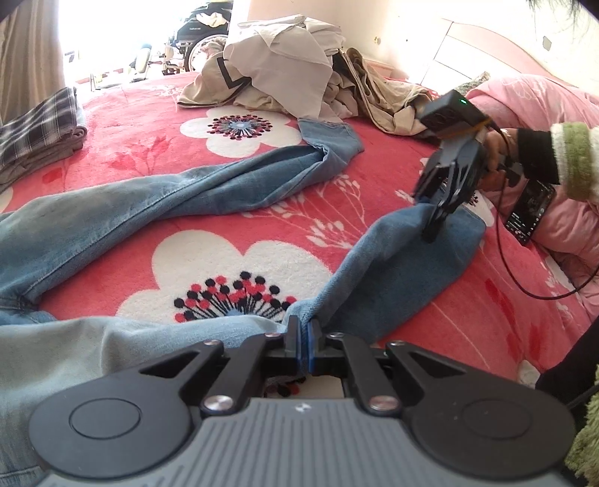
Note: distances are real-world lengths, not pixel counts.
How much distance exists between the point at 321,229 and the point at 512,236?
42.8 centimetres

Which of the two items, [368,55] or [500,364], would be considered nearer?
[500,364]

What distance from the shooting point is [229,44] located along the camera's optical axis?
0.493m

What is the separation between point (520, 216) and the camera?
1.537ft

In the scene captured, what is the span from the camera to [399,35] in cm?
140.4

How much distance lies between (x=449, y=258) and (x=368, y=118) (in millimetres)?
510

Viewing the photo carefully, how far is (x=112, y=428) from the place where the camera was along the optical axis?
4.3cm

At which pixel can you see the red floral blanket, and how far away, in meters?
[149,124], 0.465 meters

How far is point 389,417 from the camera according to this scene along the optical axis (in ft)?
0.181

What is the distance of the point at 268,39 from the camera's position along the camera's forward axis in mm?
476

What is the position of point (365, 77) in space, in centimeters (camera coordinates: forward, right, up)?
(63.8, 17.2, 48.4)

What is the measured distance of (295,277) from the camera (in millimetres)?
289

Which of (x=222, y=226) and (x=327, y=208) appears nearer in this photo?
(x=222, y=226)

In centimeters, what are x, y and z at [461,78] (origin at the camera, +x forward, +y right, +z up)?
(114.5, 88.8, 98.9)

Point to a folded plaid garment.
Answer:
(37, 131)

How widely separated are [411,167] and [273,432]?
0.581m

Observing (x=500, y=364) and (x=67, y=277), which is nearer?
(x=67, y=277)

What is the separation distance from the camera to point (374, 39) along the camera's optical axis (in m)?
1.546

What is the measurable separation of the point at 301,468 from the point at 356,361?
0.138 ft
